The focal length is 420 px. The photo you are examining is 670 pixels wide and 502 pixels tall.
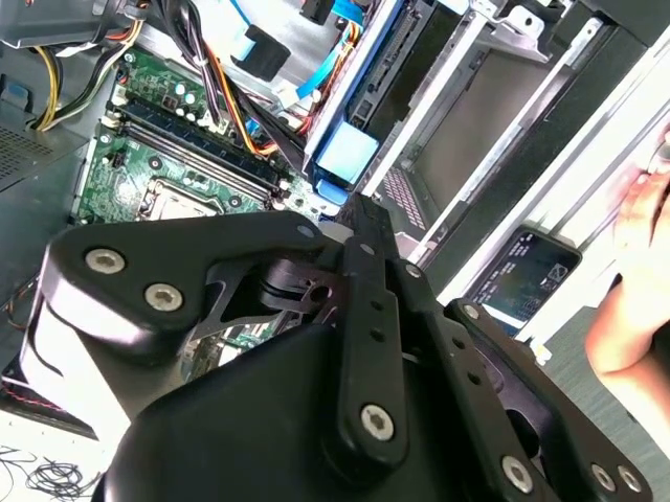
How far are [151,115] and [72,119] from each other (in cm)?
8.2

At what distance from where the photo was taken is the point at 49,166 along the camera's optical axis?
1.015 ft

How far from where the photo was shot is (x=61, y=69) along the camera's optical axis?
29.8 cm

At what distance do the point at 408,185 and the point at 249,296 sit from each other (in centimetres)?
23.9

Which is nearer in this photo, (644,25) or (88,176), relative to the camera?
(644,25)

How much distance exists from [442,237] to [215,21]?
0.247 m

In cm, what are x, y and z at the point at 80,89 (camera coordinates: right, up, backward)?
(-20.7, 13.0, -33.4)

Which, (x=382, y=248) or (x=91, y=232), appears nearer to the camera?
(x=91, y=232)

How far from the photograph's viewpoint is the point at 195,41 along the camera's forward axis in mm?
257

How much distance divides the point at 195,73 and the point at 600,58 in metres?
0.278

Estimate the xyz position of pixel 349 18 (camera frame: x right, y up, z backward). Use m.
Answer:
(0.008, 0.125, -0.223)

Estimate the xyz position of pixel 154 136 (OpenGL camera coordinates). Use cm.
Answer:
(-14.5, 9.1, -33.3)

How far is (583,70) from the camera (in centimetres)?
17.8

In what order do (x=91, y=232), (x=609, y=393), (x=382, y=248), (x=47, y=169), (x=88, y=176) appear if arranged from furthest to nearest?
(x=609, y=393) > (x=88, y=176) > (x=47, y=169) > (x=382, y=248) > (x=91, y=232)

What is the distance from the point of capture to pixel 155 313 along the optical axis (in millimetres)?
67

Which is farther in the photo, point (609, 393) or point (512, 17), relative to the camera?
point (609, 393)

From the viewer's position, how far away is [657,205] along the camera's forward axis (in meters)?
0.368

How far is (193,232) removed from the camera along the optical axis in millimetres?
90

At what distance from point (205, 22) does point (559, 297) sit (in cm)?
43.7

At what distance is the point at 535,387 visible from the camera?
99 millimetres

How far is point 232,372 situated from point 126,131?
32.9 centimetres

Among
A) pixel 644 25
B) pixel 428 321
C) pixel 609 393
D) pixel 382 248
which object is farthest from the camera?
pixel 609 393

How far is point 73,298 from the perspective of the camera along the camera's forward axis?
0.214 feet
